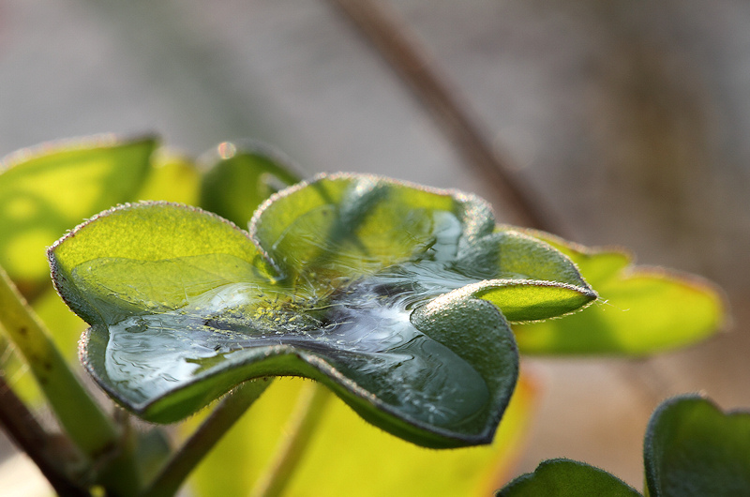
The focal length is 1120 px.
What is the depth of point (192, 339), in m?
0.054
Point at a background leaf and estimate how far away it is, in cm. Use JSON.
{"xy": [626, 308], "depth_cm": 8.3}
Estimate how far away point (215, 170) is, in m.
0.087
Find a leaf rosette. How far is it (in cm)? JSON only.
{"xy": [315, 302], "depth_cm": 6.0}
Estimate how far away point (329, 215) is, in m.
0.065
